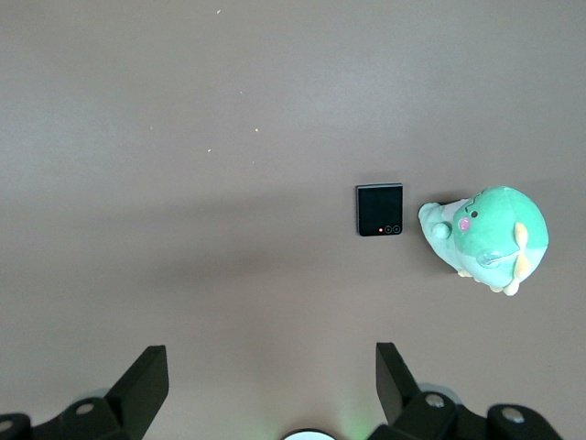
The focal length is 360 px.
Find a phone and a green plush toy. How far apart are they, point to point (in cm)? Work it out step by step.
Phone: at (379, 202), depth: about 56.7 cm
Green plush toy: at (489, 234), depth: about 41.9 cm
Gap across the image: about 10.7 cm
Depth gap = 56.7 - 41.9 = 14.8 cm
Total distance = sqrt(gap across the image^2 + depth gap^2) = sqrt(10.7^2 + 14.8^2) = 18.3 cm
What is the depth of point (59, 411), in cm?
69.9
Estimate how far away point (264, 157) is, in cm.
56.5
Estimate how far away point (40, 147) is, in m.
0.57
